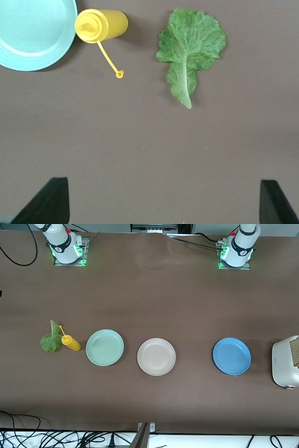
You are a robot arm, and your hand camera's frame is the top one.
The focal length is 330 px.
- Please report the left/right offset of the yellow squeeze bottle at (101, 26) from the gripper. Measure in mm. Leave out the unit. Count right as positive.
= -105
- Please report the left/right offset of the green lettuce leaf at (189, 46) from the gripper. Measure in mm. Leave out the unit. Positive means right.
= 14
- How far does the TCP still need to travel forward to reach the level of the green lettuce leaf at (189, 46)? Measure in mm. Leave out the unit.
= 419
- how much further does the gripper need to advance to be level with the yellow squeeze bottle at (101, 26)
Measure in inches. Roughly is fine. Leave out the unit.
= 11
